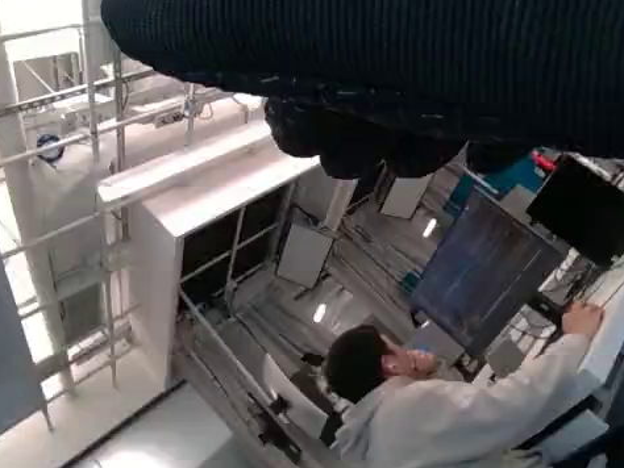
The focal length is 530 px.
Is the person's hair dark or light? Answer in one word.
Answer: Dark
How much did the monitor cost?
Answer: I can't tell the monitor's price from this photo.
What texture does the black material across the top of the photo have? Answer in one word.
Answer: Ribbed
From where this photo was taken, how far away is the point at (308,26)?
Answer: About 65 millimetres
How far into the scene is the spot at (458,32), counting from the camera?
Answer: About 56 millimetres
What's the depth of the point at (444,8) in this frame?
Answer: About 56 millimetres
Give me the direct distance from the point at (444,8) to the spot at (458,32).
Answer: About 3 millimetres
